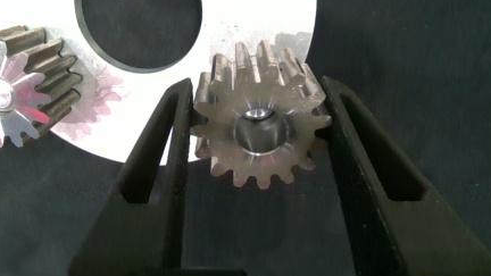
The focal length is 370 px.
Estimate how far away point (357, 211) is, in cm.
8.6
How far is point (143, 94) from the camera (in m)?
0.157
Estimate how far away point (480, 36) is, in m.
0.146
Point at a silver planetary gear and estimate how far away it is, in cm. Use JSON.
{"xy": [259, 94], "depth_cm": 10.3}
